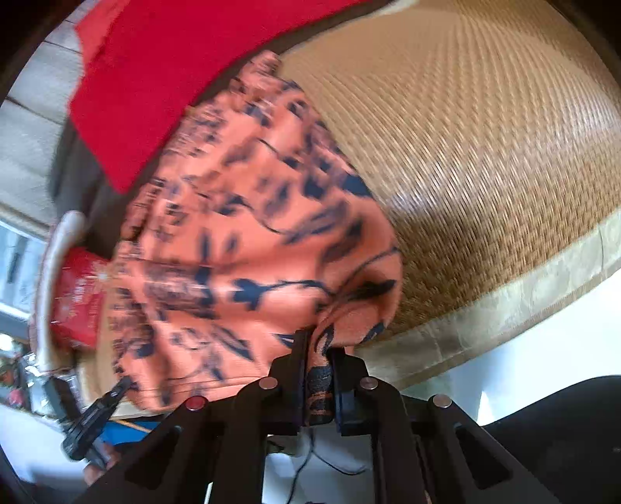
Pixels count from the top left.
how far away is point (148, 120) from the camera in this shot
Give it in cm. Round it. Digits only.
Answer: 39
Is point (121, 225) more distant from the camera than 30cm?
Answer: yes
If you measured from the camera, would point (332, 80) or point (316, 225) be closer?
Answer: point (316, 225)
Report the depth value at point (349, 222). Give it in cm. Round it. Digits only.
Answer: 14
